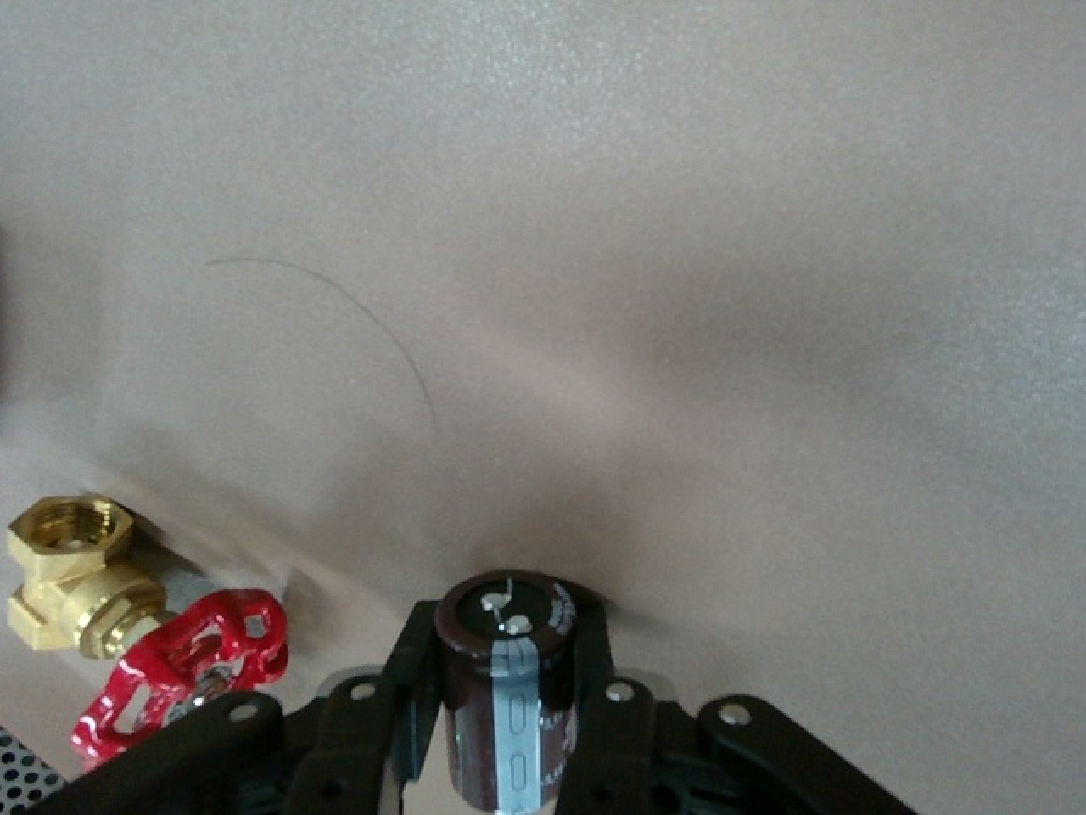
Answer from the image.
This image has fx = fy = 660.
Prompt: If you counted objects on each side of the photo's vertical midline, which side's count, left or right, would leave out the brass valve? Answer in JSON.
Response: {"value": "right"}

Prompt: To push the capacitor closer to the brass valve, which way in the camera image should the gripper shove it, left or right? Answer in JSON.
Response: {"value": "left"}

